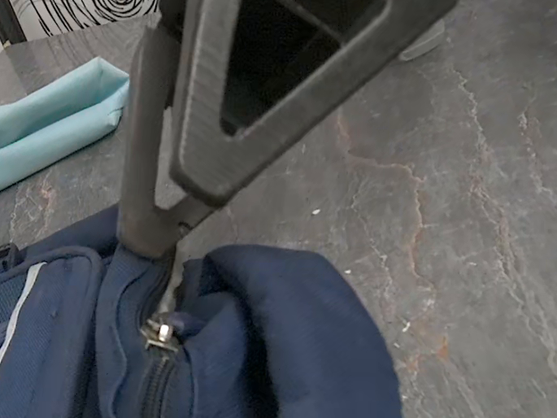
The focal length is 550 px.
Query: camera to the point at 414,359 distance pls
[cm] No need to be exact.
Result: Roughly 30cm from the viewpoint.
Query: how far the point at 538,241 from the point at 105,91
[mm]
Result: Roughly 371mm.
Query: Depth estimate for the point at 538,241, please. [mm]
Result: Looks like 349mm.
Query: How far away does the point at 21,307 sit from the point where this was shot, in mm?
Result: I'd say 215mm.
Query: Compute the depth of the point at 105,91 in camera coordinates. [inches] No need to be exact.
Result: Around 21in.
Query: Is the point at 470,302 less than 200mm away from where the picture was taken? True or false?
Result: false
